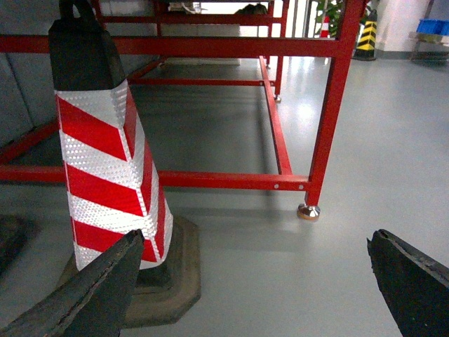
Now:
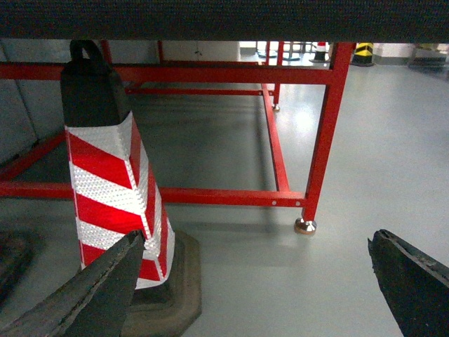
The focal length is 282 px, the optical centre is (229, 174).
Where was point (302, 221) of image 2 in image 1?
[305, 206]
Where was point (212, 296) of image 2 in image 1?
[212, 280]
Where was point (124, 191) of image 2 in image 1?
[118, 163]
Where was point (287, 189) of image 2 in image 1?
[289, 173]
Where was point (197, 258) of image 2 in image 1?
[196, 242]
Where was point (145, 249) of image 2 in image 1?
[141, 227]
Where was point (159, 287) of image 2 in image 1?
[156, 269]
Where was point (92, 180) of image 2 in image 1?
[84, 151]
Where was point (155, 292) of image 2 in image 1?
[151, 274]
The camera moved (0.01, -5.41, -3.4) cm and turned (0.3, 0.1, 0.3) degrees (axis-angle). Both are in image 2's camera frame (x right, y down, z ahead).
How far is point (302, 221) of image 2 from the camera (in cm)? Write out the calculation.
Same point in image 1: (305, 206)
Lens distortion: small
With the camera's turn undone = (305, 206) rotated by (-0.3, -0.1, -0.3) degrees = (305, 207)
Shift in y = 207 - 221 = -14 px
Pixels from centre = 207 - 174 = 33 px
Depth = (focal length * move down - pixels from centre * move ahead) / shift = (282 * (-5.41) - 33 * (-3.4)) / (-14) = (-1525.62 - (-112.2)) / (-14) = -1413.42 / (-14) = 101.0 cm
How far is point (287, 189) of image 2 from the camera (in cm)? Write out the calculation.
Same point in image 1: (289, 173)
Lens distortion: small
With the camera's turn undone = (289, 173) rotated by (-0.3, -0.1, -0.3) degrees = (288, 174)
Shift in y = 174 - 189 = -15 px
Pixels from centre = 174 - 174 = 0 px
Depth = (focal length * move down - pixels from centre * move ahead) / shift = (282 * (-5.41) - 0 * (-3.4)) / (-15) = (-1525.62 - 0) / (-15) = -1525.62 / (-15) = 101.7 cm
